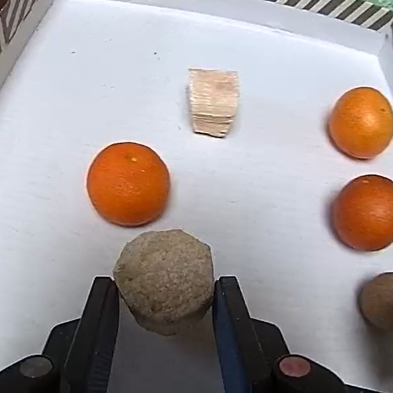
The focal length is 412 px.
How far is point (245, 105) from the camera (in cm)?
19.8
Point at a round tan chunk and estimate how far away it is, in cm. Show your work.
Pixel: (164, 283)
Opposite edges: (118, 288), (214, 278)
Apparent span = sqrt((214 - 118)^2 + (288 - 278)^2) = 97 px
Real span ≈ 2.7 cm
Depth = focal length * real span / apparent span = 412 * 2.7 / 97 = 11.5 cm
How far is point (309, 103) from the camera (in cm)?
20.4
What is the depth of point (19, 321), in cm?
12.9
